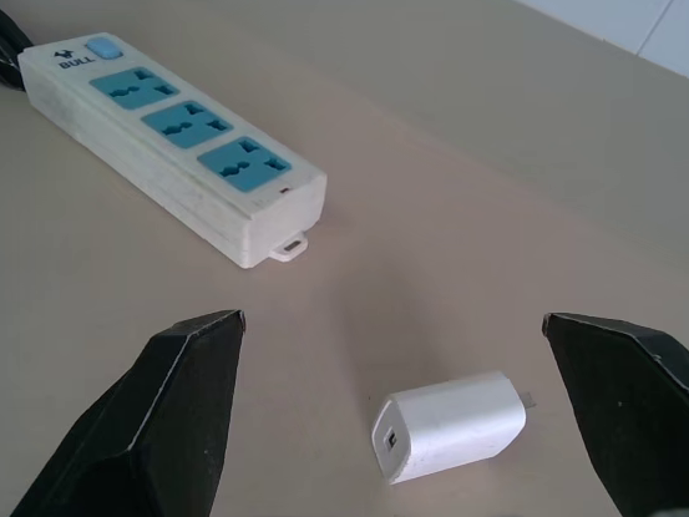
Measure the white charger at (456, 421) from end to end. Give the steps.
Physical span ≈ 6.0 cm
Edge pixels: (373, 444), (522, 403)
Apparent span = √((522 − 373)² + (444 − 403)²) = 155 px
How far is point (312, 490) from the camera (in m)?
0.188
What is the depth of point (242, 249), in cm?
23.8
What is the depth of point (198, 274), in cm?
23.8
